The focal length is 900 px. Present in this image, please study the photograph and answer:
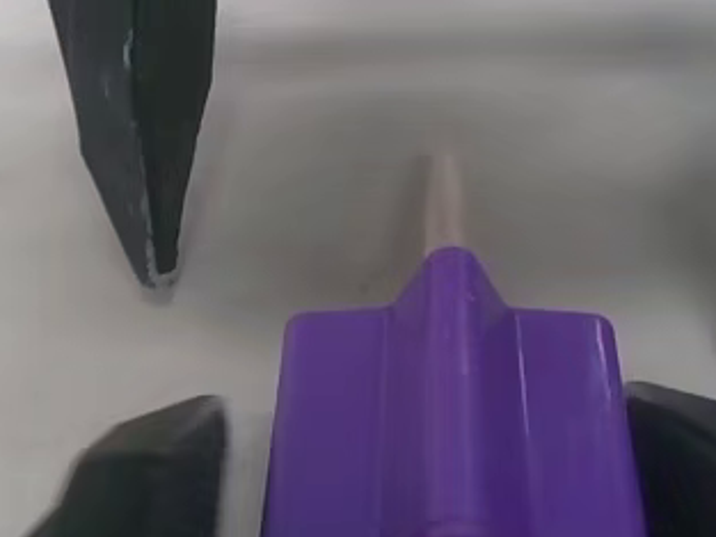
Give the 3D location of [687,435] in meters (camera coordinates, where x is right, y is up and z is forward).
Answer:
(0.029, -0.015, 0.079)

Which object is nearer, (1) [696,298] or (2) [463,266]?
(2) [463,266]

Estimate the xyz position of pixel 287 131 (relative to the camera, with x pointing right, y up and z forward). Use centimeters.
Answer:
(-1.1, 2.1, 13.7)

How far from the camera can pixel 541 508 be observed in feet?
0.24

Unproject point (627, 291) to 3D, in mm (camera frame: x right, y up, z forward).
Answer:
(35, -3, 116)

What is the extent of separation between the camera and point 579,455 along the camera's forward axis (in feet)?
0.26

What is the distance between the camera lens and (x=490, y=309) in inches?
3.33

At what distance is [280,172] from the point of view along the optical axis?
132 millimetres

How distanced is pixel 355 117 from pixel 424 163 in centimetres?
1.4

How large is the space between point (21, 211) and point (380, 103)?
5.6 cm

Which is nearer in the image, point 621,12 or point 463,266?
point 463,266

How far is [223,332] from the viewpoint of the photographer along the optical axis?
0.373 feet

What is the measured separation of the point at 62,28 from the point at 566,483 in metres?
0.07

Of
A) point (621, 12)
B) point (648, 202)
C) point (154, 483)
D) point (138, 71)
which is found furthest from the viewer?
point (621, 12)

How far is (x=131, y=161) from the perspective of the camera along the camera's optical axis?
10.4cm

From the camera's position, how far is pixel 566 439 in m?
0.08

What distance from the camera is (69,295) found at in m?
0.12

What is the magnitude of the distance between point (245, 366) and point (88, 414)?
2.0 centimetres

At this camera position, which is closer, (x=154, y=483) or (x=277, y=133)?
(x=154, y=483)

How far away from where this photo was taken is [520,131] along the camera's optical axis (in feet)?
0.45

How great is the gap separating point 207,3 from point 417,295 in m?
0.05

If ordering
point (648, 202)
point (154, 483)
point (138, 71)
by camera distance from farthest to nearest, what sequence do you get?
point (648, 202) → point (138, 71) → point (154, 483)
